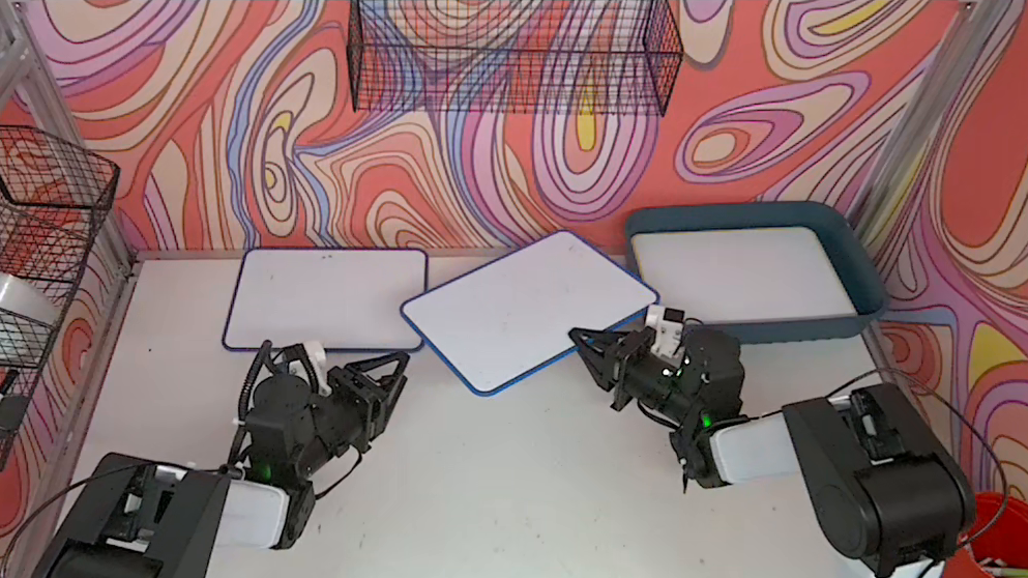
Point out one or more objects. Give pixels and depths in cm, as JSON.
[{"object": "silver tape roll", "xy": [7, 316], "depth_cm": 70.8}]
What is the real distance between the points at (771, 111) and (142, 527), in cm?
96.8
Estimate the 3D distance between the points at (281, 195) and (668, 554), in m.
0.758
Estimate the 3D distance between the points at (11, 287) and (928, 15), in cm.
112.0
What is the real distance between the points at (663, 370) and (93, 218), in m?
0.656
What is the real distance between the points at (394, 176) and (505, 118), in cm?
18.9
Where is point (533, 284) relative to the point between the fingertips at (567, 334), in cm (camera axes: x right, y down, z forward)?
-3.3, -6.9, 9.5
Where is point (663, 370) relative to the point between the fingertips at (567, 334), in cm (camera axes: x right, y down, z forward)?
9.8, 4.1, -8.6
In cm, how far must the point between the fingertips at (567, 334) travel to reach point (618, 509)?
22.9
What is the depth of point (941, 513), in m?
0.549
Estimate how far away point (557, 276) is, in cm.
106.8
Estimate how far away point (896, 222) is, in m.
1.144
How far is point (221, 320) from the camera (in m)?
1.141
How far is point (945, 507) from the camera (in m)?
0.559
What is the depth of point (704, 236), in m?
1.205
